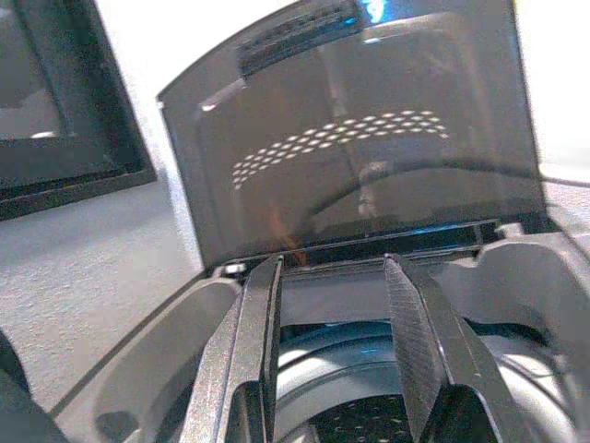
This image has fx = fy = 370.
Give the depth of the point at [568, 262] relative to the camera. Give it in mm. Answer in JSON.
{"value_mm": 263}

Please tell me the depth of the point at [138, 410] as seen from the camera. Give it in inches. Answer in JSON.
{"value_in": 14.3}

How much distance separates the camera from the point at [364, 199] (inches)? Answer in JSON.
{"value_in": 16.7}

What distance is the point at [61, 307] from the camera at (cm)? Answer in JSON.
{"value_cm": 50.2}

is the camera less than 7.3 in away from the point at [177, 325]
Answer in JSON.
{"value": false}

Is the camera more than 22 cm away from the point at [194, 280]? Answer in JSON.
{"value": true}

